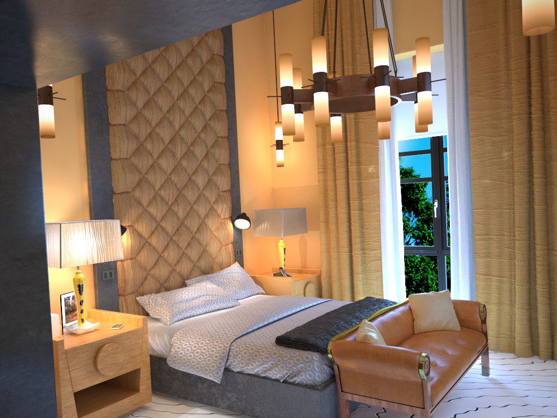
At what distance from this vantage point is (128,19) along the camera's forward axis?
5.14 ft

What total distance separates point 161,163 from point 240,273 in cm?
141

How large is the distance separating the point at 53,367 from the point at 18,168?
99 cm

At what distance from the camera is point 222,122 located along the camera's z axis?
520 centimetres

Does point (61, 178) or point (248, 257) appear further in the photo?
point (248, 257)

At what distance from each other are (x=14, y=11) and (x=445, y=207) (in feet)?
14.8

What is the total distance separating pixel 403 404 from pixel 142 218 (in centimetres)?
270

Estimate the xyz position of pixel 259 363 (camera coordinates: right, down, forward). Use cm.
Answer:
(-12, 96, 321)

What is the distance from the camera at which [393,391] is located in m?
2.84

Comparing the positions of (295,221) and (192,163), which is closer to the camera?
(192,163)

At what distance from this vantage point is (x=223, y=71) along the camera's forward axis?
5.23 meters

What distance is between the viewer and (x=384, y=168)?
16.6 feet

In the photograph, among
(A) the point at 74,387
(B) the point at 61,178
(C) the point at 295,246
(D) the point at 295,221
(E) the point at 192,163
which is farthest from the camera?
(C) the point at 295,246

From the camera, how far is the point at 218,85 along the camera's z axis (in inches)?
204

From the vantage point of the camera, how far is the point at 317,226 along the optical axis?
5.75m

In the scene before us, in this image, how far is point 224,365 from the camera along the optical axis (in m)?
3.36

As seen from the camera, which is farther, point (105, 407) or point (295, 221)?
point (295, 221)

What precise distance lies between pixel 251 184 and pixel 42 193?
3.48m

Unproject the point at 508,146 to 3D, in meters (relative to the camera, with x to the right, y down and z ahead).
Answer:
(2.09, -0.66, 4.38)

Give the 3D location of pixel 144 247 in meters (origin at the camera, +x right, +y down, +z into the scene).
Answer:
(-1.21, 0.25, 4.35)

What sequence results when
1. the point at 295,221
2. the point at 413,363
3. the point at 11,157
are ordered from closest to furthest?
the point at 11,157, the point at 413,363, the point at 295,221

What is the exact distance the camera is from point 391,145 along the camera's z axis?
200 inches

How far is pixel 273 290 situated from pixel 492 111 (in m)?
2.83
